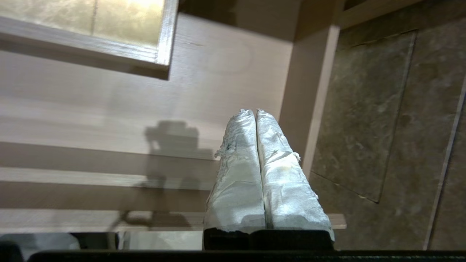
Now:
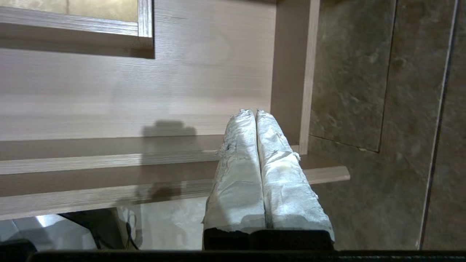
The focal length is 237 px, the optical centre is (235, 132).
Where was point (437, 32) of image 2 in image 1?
[447, 97]
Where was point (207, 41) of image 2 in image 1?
[221, 69]
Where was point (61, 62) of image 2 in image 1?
[78, 73]
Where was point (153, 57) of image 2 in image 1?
[167, 79]
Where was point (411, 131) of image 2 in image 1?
[412, 189]
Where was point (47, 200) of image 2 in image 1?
[42, 217]
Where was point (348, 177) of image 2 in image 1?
[344, 225]
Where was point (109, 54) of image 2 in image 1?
[125, 71]
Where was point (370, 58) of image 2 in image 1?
[379, 108]
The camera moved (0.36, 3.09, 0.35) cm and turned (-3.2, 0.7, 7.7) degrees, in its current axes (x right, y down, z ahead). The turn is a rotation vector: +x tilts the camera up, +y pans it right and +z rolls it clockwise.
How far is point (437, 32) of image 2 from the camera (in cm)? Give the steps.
In image 1: (447, 97)
Lens distortion: small
With the camera's turn undone = (447, 97) rotated by (3.2, -0.7, -7.7) degrees = (437, 56)
Shift in y = 56 - 32 = 24 px
Pixels from centre = 56 - 132 = -76 px
Depth = (focal length · move down - pixels from centre · move ahead) / shift = (237 · 3.09 - (-76) · 0.35) / 24 = (732.33 - (-26.6)) / 24 = 758.93 / 24 = 31.6 cm
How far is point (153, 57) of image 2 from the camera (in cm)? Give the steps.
In image 1: (167, 79)
Lens distortion: small
With the camera's turn undone = (167, 79) rotated by (3.2, -0.7, -7.7) degrees = (155, 75)
Shift in y = 75 - 57 = 18 px
Pixels from centre = 75 - 132 = -57 px
Depth = (focal length · move down - pixels from centre · move ahead) / shift = (237 · 3.09 - (-57) · 0.35) / 18 = (732.33 - (-19.95)) / 18 = 752.28 / 18 = 41.8 cm
